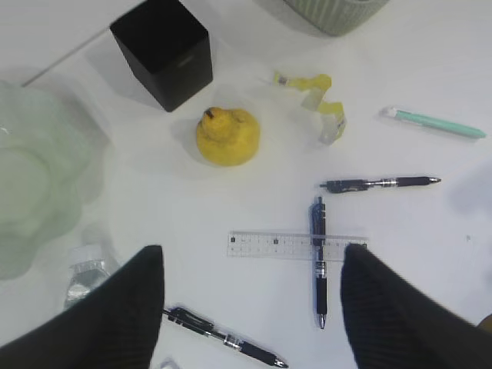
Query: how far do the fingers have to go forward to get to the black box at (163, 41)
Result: In the gripper's forward direction, the gap from the tips to the black box measures 30.5 centimetres.
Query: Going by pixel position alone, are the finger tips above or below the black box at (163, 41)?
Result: In the frame, the finger tips are below the black box at (163, 41).
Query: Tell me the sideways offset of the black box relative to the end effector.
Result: With respect to the gripper tips, the lateral displacement of the black box is 8.9 centimetres left.
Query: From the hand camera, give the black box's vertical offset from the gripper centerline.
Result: In the end effector frame, the vertical misalignment between the approach axis and the black box is 5.7 centimetres up.
